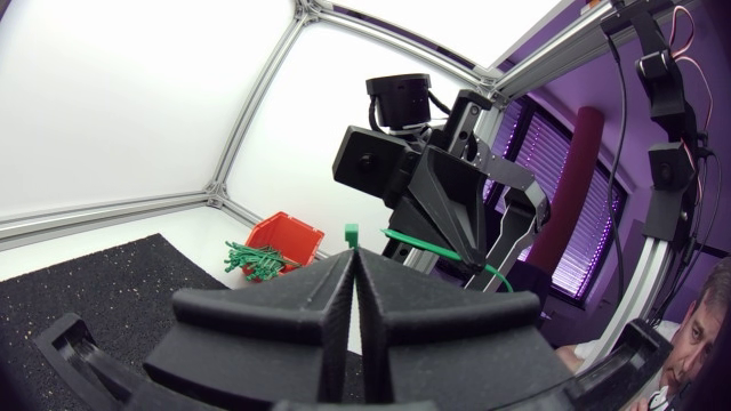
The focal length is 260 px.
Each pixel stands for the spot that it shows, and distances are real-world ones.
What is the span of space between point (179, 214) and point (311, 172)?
16.88 inches

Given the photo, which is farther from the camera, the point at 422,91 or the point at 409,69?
the point at 409,69

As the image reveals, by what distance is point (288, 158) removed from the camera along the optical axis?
818 mm

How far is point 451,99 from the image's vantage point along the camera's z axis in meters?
0.778

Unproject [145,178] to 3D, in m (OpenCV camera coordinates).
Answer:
(-0.519, -0.018, 0.490)

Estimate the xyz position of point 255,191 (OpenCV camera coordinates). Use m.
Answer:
(-0.336, 0.018, 0.831)

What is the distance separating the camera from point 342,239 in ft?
2.693

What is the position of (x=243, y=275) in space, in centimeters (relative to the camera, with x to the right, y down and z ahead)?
(-25.1, 20.3, 52.4)

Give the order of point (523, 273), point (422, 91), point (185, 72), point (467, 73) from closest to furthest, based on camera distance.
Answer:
1. point (422, 91)
2. point (185, 72)
3. point (467, 73)
4. point (523, 273)

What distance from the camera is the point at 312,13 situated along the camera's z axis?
0.757 meters

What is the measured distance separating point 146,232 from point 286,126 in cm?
53.8

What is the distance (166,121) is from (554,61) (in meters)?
0.925

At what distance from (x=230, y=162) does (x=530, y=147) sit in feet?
9.510

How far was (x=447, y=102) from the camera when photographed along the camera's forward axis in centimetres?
77.9

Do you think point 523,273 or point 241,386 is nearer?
point 241,386

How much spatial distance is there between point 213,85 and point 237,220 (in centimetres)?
43.8

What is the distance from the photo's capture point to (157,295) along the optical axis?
0.301 m

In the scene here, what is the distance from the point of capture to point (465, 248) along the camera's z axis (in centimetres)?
10.8

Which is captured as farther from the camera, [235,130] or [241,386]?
[235,130]

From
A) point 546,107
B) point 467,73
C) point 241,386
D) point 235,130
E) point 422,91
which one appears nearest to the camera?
point 241,386

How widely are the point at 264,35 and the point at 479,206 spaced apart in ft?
2.689

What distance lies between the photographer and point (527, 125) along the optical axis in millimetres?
2271

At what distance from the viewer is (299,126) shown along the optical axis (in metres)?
0.810
